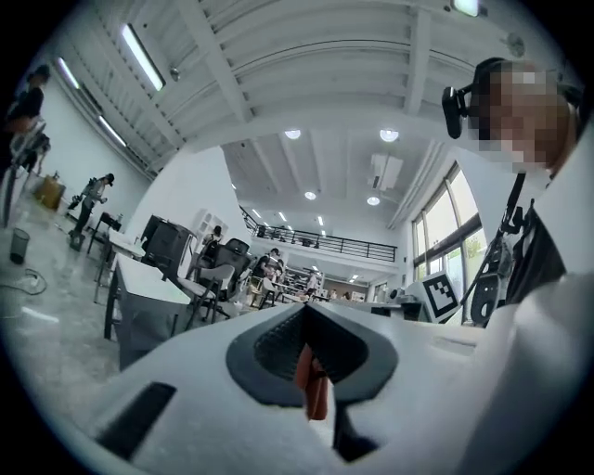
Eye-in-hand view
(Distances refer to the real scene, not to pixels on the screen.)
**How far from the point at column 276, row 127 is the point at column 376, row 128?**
Best guess: 3.6 feet.

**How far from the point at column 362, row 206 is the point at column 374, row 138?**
Best guess: 11.4 feet.

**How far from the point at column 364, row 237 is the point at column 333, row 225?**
Best guess: 5.3 feet.

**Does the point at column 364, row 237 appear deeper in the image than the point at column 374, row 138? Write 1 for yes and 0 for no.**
1

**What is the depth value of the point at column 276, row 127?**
About 4.6 feet.

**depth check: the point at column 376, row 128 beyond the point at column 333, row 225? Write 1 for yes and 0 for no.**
0

